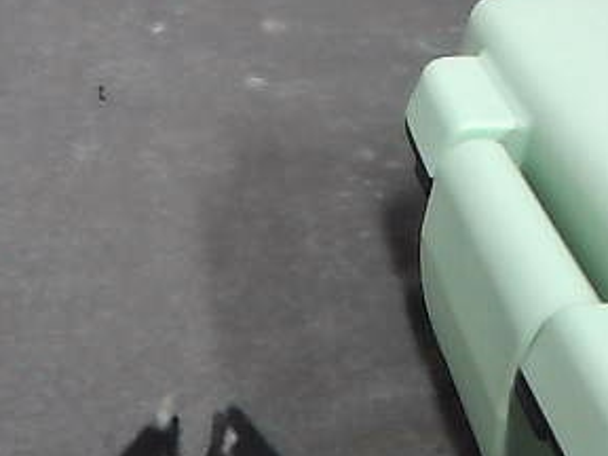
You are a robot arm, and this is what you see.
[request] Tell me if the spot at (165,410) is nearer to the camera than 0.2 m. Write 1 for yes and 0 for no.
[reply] 0
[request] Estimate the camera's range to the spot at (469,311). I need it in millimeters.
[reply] ~253 mm
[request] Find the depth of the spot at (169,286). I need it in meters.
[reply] ~0.332 m
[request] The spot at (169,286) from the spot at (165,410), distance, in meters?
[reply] ~0.063 m
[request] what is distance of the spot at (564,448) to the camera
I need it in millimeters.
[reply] ~198 mm
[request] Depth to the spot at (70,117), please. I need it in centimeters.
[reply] ~42.8 cm
